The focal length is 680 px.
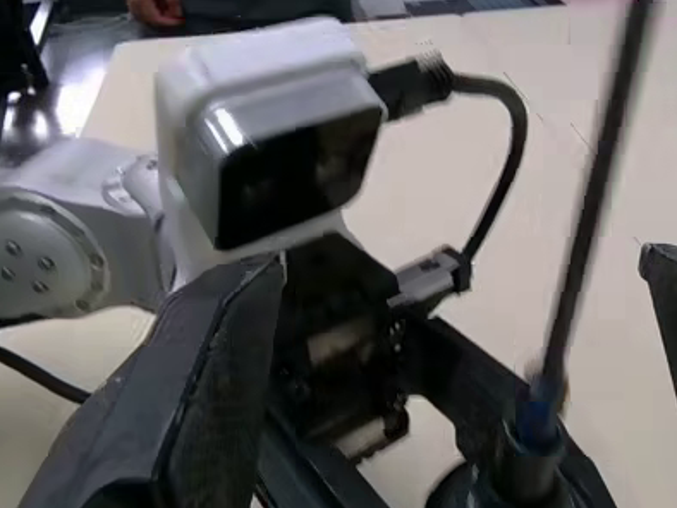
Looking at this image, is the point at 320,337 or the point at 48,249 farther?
the point at 48,249

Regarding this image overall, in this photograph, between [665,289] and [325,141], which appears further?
[325,141]

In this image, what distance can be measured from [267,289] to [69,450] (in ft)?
0.12

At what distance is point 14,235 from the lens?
23.6cm

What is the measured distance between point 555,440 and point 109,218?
0.17 m

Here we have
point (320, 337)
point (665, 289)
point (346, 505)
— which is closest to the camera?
point (665, 289)

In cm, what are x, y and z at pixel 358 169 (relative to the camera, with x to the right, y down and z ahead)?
(0.5, -2.1, 16.5)

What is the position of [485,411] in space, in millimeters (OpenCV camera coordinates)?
(37, 40, 171)

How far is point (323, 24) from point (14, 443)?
0.871 ft

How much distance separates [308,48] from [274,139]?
0.02 m

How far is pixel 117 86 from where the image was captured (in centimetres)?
64.9

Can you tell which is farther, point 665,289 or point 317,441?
point 317,441

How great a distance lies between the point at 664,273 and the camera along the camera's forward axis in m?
0.09

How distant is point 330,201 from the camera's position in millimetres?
172

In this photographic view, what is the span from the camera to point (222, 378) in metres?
0.07

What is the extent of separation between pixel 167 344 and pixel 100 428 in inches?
0.45

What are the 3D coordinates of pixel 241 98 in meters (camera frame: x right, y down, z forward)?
(-0.019, -0.031, 0.138)

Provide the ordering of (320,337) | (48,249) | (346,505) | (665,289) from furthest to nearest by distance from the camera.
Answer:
1. (48,249)
2. (320,337)
3. (346,505)
4. (665,289)

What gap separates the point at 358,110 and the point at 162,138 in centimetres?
4.4

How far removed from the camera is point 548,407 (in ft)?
0.34

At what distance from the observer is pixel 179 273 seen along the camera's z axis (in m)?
0.19

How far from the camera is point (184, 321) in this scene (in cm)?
7.8

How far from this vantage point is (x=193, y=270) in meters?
0.18
